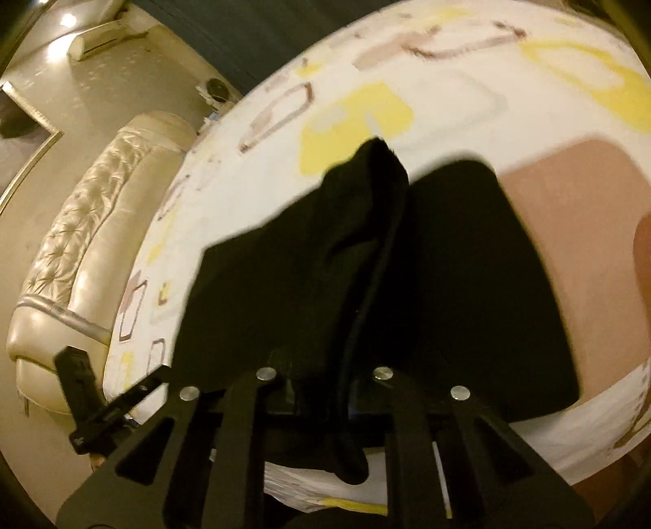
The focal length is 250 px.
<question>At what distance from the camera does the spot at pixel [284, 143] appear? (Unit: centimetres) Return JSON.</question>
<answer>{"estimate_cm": 42}</answer>
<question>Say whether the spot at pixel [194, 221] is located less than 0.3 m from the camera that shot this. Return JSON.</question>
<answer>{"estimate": false}</answer>
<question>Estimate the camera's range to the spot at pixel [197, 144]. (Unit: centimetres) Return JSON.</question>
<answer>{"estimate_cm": 135}</answer>
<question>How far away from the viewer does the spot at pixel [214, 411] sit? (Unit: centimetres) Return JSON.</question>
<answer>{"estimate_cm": 6}</answer>
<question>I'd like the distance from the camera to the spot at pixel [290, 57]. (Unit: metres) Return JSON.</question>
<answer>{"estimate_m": 1.94}</answer>
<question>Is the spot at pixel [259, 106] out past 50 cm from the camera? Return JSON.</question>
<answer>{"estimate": true}</answer>
